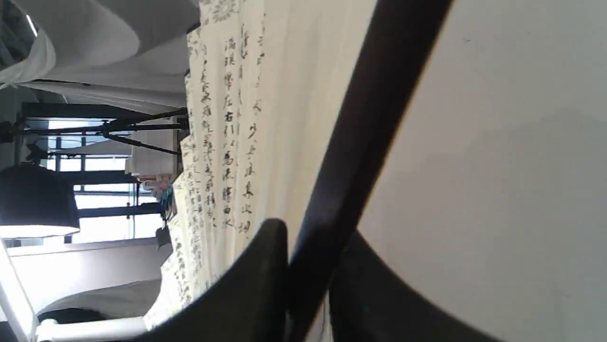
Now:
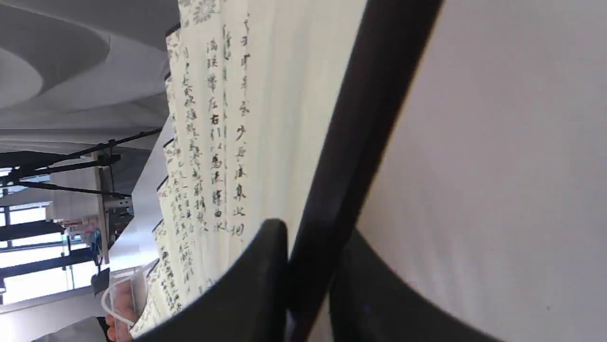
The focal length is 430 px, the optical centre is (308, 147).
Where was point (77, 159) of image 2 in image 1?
[159, 120]
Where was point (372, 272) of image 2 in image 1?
on the gripper
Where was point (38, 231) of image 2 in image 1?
[110, 180]
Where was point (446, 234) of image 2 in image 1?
out of view
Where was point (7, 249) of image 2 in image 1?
[80, 192]
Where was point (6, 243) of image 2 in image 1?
[80, 187]
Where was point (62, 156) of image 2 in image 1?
[148, 115]
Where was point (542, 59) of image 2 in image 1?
out of view
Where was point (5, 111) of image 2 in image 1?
[102, 68]
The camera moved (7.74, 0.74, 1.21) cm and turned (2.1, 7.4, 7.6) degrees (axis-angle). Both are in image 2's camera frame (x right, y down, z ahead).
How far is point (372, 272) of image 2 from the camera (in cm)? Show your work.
Match in image 1: it moves with the camera, so can't triangulate
Depth ≈ 8.6 cm
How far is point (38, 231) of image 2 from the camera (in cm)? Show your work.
Match in image 1: (110, 180)
Lens distortion: small
With the camera's turn undone = (110, 180) rotated by (-2.1, -7.4, -7.6) degrees = (45, 231)
Parallax in x = 45 - 38 = 7 px, too small to triangulate
Depth ≈ 433.8 cm
